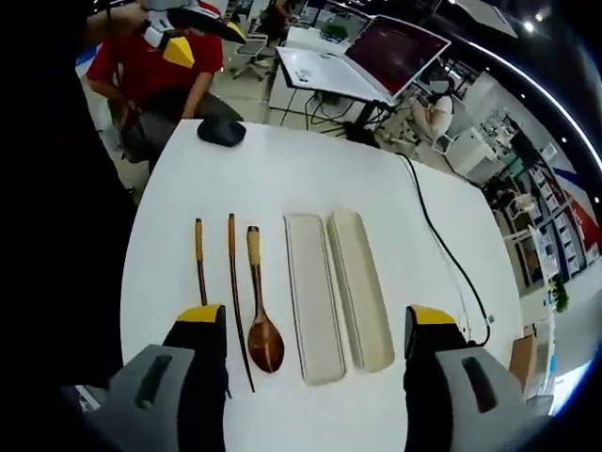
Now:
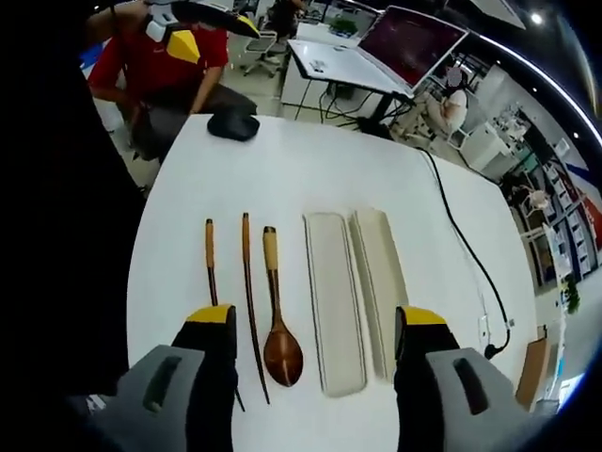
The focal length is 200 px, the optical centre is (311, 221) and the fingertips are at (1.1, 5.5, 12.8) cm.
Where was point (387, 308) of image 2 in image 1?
[362, 303]
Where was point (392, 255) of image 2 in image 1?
[367, 255]
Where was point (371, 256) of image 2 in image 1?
[346, 255]
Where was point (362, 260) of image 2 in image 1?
[338, 259]
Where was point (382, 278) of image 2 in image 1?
[357, 276]
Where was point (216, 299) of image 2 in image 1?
[205, 292]
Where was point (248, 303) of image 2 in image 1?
[234, 295]
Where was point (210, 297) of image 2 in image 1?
[199, 291]
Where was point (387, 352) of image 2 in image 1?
[363, 344]
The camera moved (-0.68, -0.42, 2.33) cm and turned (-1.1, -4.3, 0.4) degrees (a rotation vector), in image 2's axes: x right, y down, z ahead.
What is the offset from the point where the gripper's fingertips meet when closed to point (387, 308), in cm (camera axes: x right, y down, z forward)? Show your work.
In image 1: (362, 303)
Lens distortion: too large to triangulate
Estimated depth ~ 22.2 cm
Right of the camera ~ 9.6 cm
Down from the camera ~ 11.0 cm
From the fingertips = (right, down, depth) - fingertips = (9.6, 11.0, 22.2) - (1.1, 5.5, 12.8) = (8.5, 5.5, 9.4) cm
Between the fingers? no
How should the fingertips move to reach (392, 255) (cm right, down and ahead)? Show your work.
In image 1: (367, 255)
Lens distortion: small
Corrected for the turn = (367, 255) rotated by (1.1, 4.3, -0.4) degrees = (384, 251)
Shift in x = 384 - 392 = -8 px, too small to triangulate
Estimated depth ~ 25.4 cm
Right of the camera ~ 11.1 cm
Down from the camera ~ 4.7 cm
From the fingertips = (right, down, depth) - fingertips = (11.1, 4.7, 25.4) - (1.1, 5.5, 12.8) = (10.0, -0.8, 12.6) cm
Between the fingers? no
